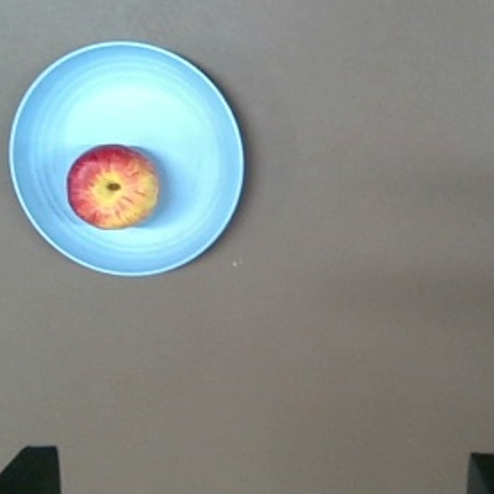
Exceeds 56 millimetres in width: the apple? yes
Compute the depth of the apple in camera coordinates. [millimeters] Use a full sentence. Looking through the camera, the apple is about 550 millimetres away.
